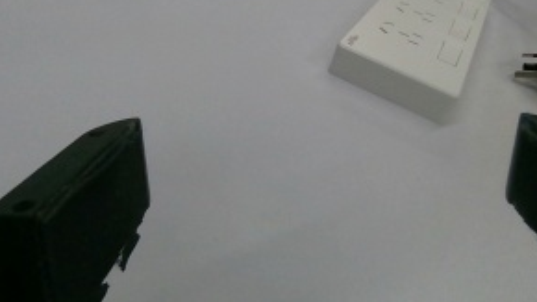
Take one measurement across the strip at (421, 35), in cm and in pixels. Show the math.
True size ~ 8.1 cm
Edge pixels: (369, 11), (470, 58)
Size in the image = sqrt((470 - 369)**2 + (58 - 11)**2) = 111 px
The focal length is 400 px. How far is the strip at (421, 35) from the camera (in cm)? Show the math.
Depth = focal length * true size / size in the image = 400 * 8.1 / 111 = 29.2 cm
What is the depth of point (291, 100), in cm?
25.5
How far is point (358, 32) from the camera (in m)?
0.285
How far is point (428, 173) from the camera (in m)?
0.229
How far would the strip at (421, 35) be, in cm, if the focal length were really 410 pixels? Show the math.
Depth = focal length * true size / size in the image = 410 * 8.1 / 111 = 29.9 cm
